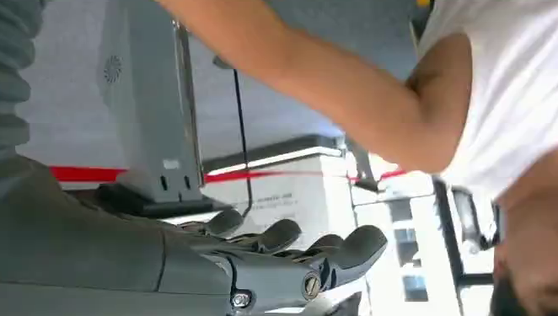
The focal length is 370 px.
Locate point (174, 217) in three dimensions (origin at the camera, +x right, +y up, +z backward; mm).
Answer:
(-316, -181, -1102)

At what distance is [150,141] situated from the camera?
44.70 inches

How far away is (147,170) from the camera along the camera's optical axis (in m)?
1.09

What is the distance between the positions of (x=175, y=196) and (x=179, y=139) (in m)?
0.21

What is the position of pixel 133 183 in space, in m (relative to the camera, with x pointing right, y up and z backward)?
(-0.452, -0.079, -1.123)

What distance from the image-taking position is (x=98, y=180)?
123.2 centimetres

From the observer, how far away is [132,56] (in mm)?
1161

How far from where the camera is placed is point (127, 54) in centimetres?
116.0

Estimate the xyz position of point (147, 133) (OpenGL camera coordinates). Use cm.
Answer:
(-41.2, 7.7, -113.6)

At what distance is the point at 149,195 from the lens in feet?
3.55

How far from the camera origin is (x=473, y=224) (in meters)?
1.75

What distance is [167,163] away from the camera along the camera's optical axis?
1.16 m

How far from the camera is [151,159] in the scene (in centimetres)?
111.8
